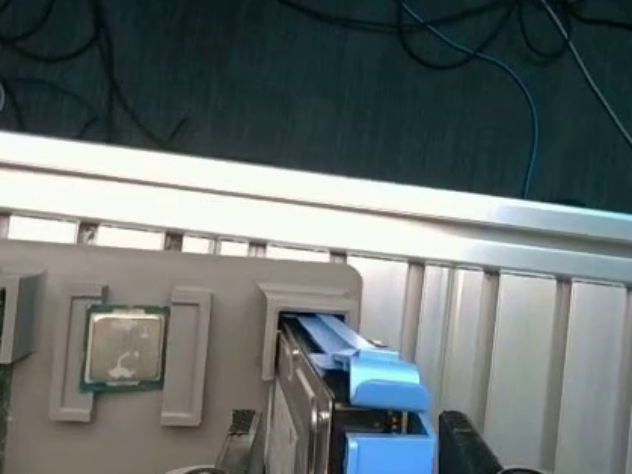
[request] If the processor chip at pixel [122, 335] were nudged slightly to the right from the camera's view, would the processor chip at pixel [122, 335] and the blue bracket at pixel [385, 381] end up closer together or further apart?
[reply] Closer together.
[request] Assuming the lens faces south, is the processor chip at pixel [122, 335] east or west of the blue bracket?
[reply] East.
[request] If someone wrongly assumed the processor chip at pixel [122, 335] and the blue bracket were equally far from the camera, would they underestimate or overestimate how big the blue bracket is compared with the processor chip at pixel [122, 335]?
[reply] Overestimate.
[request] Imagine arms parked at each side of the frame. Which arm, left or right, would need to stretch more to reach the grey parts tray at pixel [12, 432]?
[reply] Right.
